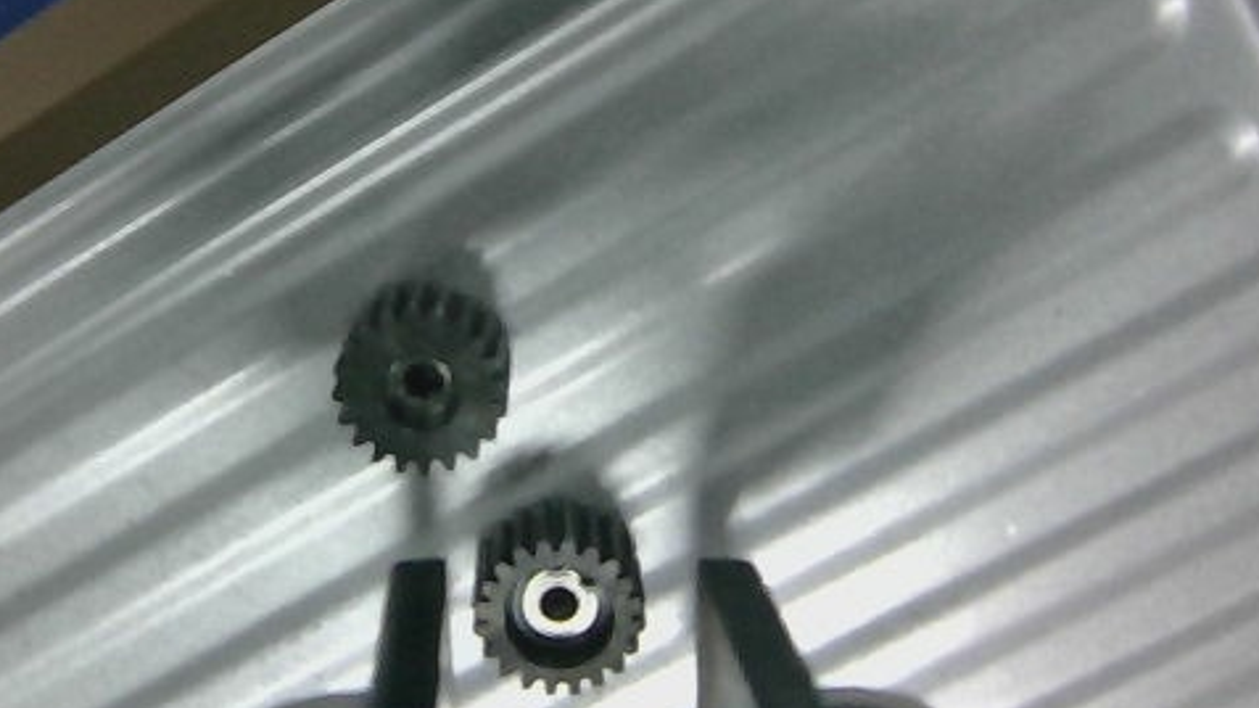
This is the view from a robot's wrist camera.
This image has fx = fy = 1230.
<question>What depth would a depth sensor at the camera report for the ribbed metal tray at x=859, y=114? Use a full sentence.</question>
<answer>Measured from the camera, the ribbed metal tray at x=859, y=114 is 5.9in away.</answer>
<question>Judging by the image, how wide do you think the small dark bearing gear at x=426, y=360 is? Use a full sentence.</question>
<answer>The estimated width of the small dark bearing gear at x=426, y=360 is 0.8in.</answer>
<question>If you measured straight from the small dark bearing gear at x=426, y=360 to the ribbed metal tray at x=859, y=114 with a ruler, what would you get? Use a full sentence.</question>
<answer>The vector from the small dark bearing gear at x=426, y=360 to the ribbed metal tray at x=859, y=114 has a length of 2.4in.</answer>
